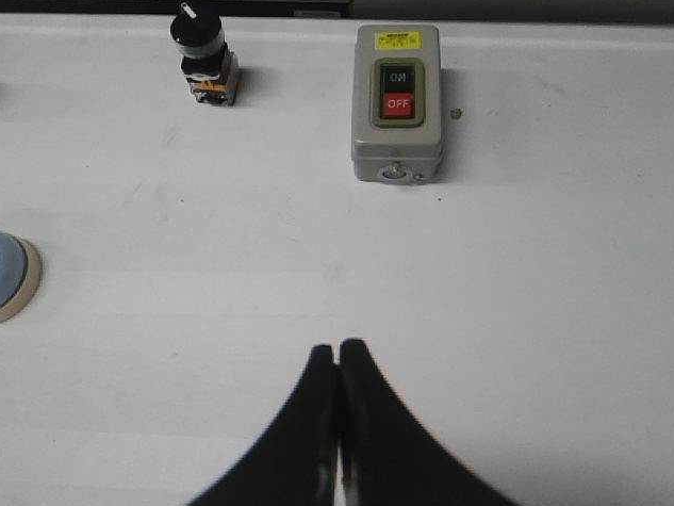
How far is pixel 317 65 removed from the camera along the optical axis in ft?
1.362

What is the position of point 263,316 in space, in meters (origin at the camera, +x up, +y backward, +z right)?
(-0.041, -0.340, -0.048)

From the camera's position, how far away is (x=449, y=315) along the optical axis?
33.5 centimetres

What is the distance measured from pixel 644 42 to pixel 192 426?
434 mm

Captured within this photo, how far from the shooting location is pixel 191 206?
1.217ft

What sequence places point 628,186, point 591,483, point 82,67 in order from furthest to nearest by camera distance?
point 82,67 > point 628,186 > point 591,483

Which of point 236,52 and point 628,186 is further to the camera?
point 236,52

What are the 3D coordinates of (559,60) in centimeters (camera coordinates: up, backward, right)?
(14.9, -40.7, 17.2)

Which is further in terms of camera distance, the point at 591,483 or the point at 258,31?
the point at 258,31

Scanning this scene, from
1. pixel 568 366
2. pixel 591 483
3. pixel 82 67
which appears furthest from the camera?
pixel 82 67

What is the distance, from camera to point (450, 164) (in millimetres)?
376

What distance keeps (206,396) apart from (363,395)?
0.256 meters

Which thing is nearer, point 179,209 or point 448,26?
point 179,209

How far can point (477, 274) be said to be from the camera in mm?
344

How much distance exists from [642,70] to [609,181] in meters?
0.106

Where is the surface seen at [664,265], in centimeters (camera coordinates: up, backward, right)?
(-0.8, -34.2, 21.1)

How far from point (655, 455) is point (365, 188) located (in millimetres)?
236

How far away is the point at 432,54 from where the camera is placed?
1.147 ft

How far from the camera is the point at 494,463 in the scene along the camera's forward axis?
0.991 ft

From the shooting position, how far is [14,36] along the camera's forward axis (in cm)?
43.6

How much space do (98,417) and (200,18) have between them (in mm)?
261

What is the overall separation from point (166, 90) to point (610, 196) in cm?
33.6

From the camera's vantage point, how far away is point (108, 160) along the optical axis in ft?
1.270
